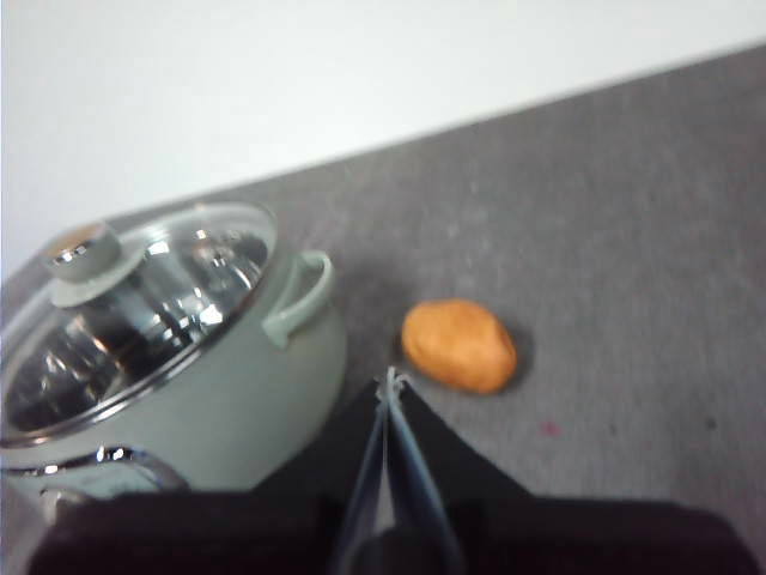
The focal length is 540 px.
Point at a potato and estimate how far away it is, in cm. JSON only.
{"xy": [461, 345], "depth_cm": 35.8}
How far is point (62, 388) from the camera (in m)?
0.430
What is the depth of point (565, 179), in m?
0.555
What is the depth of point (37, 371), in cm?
41.6
